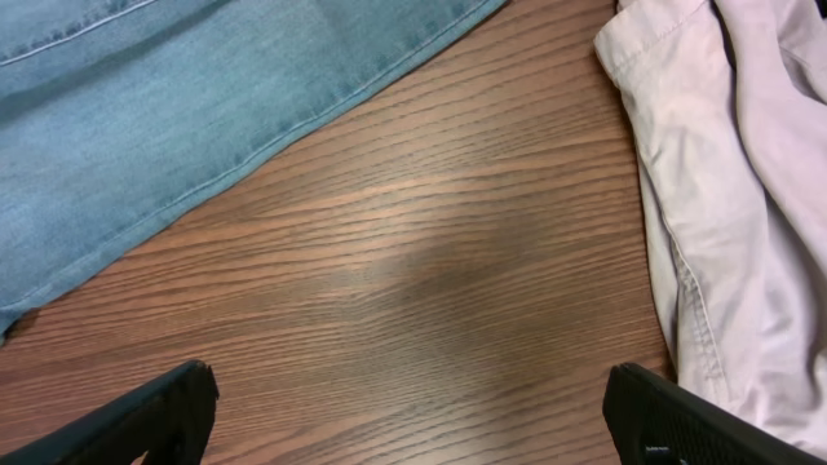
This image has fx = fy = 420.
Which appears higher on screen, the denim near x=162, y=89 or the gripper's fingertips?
The denim near x=162, y=89 is higher in the picture.

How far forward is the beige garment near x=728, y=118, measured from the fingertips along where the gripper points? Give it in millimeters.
Approximately 183 millimeters.

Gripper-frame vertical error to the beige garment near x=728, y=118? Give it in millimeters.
Move 29 millimeters up.

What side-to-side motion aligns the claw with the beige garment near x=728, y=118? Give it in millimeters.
My estimate is 189 millimeters to the right.

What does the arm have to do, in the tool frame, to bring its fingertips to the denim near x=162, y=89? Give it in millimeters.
It's 186 millimeters to the left, 38 millimeters up and 253 millimeters forward in the gripper's frame.

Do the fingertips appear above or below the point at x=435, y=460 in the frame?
The fingertips appear above the point at x=435, y=460 in the frame.

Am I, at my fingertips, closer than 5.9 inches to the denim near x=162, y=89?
nope

